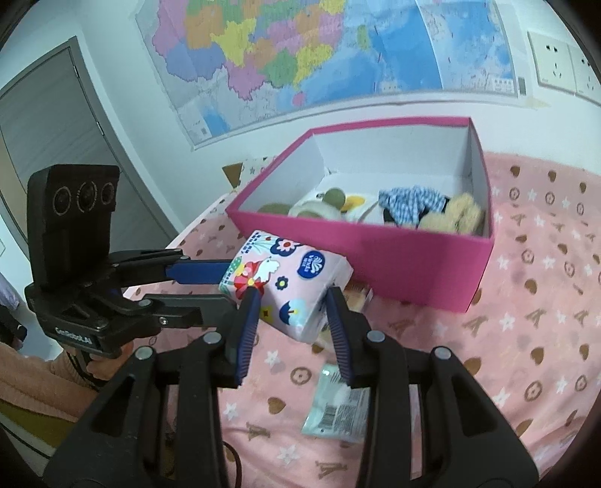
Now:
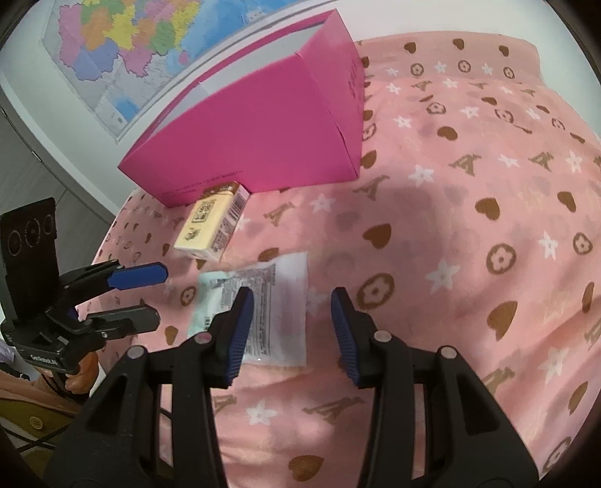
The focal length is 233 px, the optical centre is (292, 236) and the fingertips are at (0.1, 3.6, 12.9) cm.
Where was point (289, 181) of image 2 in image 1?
[409, 296]
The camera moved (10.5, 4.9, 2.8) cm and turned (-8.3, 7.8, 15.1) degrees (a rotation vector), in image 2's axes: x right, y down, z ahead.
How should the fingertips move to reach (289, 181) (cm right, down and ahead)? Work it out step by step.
In image 1: (409, 296)
Lens distortion: too large to triangulate
Depth by eye ~ 19.6 cm
Right of the camera = (x - centre x) * depth / focal length = (289 - 292) * 19.6 / 233 = -0.3 cm
Down from the camera = (y - centre y) * depth / focal length = (181 - 236) * 19.6 / 233 = -4.6 cm
Offset = (right, down, depth) - fingertips = (-0.3, -4.6, 19.6) - (0.1, 3.6, 12.9) = (-0.4, -8.2, 6.7) cm
Is that point where the fingertips would close? no
